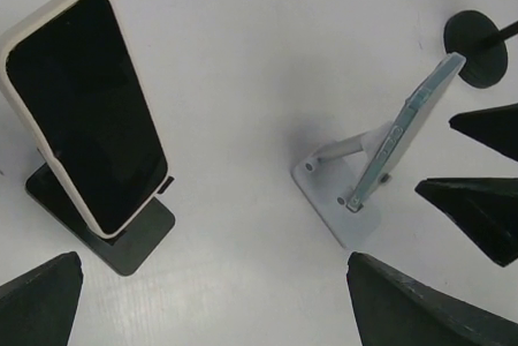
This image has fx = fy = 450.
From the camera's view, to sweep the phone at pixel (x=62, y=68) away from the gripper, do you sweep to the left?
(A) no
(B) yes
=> B
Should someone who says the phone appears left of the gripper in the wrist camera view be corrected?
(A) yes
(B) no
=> B
